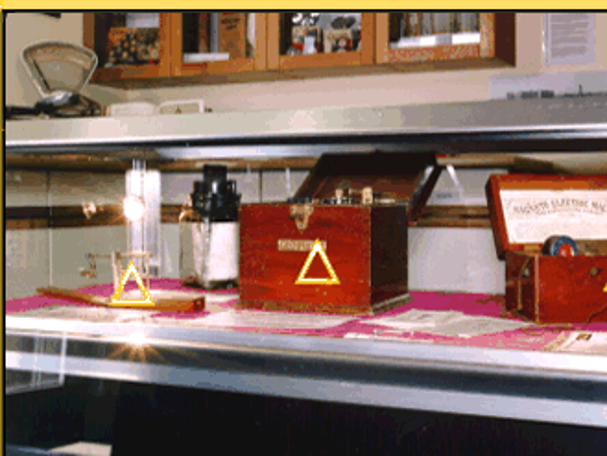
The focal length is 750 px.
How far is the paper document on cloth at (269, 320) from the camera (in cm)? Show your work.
Endpoints: (184, 321), (354, 318)
Physical size ≈ 27.9 cm
Size in pixels = sqrt((354 - 184)^2 + (321 - 318)^2) = 170 px
Depth = focal length * physical size / size in pixels = 750 * 27.9 / 170 = 123.1 cm
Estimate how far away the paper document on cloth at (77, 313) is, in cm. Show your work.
Endpoints: (14, 313), (152, 321)
Physical size ≈ 24.8 cm
Size in pixels = sqrt((152 - 14)^2 + (321 - 313)^2) = 138 px
Depth = focal length * physical size / size in pixels = 750 * 24.8 / 138 = 134.8 cm
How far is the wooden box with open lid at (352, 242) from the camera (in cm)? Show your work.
Endpoints: (240, 206), (425, 205)
Physical size ≈ 31.6 cm
Size in pixels = sqrt((425 - 240)^2 + (206 - 205)^2) = 185 px
Depth = focal length * physical size / size in pixels = 750 * 31.6 / 185 = 128.1 cm
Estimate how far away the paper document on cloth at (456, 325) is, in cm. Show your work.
Endpoints: (371, 319), (523, 328)
Physical size ≈ 24.6 cm
Size in pixels = sqrt((523 - 371)^2 + (328 - 319)^2) = 152 px
Depth = focal length * physical size / size in pixels = 750 * 24.6 / 152 = 121.4 cm
